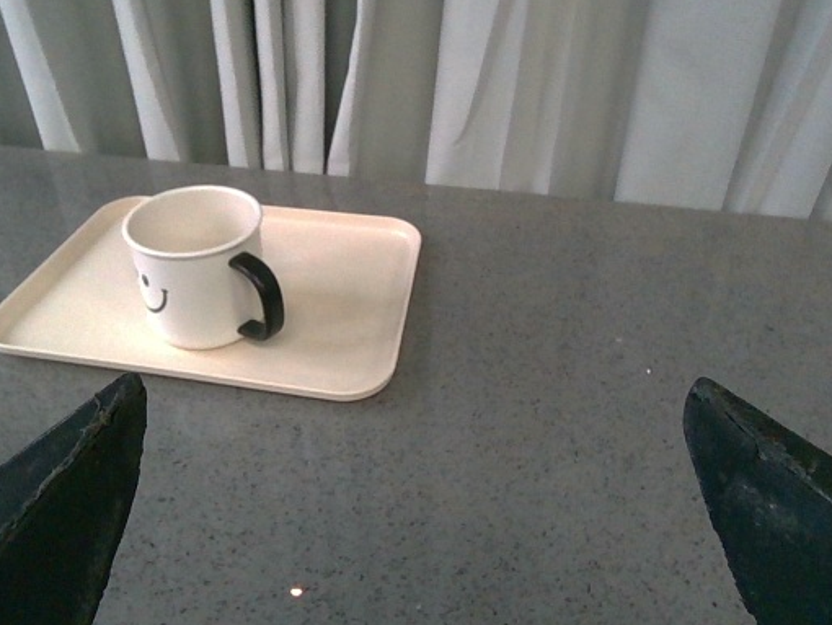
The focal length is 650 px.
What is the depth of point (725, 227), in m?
0.613
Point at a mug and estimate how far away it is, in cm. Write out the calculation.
Position in the image: (193, 237)
Endpoints: (184, 188), (220, 344)
Size in pixels = √((220 − 184)² + (344 − 188)²) = 160 px
Physical size ≈ 12.1 cm
Depth = focal length × physical size / size in pixels = 650 × 12.1 / 160 = 49.2 cm
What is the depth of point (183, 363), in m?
0.455
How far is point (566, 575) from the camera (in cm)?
32.1
